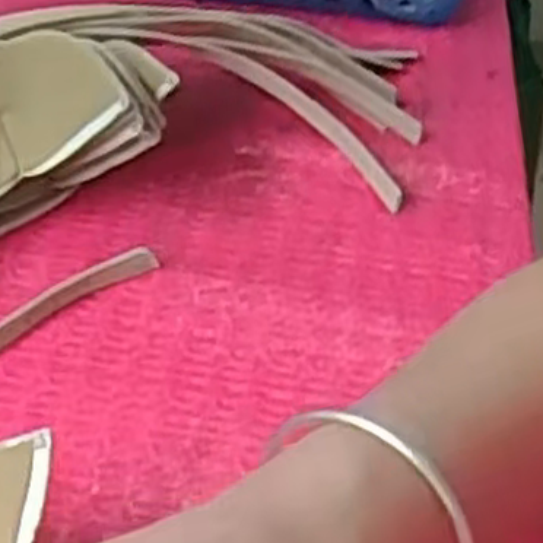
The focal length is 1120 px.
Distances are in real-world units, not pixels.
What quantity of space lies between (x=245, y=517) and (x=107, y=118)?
275 millimetres

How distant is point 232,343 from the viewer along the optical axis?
447 mm

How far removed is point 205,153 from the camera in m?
0.532

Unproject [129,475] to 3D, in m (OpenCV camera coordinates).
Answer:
(-0.051, 0.072, 0.399)

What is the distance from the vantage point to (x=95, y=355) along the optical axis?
44.1 centimetres

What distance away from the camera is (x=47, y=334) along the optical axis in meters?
0.448

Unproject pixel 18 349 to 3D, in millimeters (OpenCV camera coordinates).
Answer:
(-100, 31, 440)

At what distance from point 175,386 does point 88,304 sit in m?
0.058

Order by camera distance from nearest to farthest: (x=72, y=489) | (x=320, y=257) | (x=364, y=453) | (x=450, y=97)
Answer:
(x=364, y=453)
(x=72, y=489)
(x=320, y=257)
(x=450, y=97)

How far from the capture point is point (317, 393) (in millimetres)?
432

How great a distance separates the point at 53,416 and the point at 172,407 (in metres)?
0.045

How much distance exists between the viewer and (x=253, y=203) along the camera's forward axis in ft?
1.687

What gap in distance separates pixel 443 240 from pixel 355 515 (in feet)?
0.970

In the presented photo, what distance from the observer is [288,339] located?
1.478ft

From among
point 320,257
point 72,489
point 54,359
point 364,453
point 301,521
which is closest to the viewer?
point 301,521

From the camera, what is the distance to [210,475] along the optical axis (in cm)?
40.0

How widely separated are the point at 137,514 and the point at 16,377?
0.080 m

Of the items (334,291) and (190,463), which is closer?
(190,463)

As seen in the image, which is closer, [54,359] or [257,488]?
[257,488]

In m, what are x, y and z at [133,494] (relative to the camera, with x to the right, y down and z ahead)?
(-0.048, 0.077, 0.391)

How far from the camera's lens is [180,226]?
0.498 metres

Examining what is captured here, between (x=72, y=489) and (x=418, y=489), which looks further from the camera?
(x=72, y=489)

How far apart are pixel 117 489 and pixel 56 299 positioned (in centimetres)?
9.7
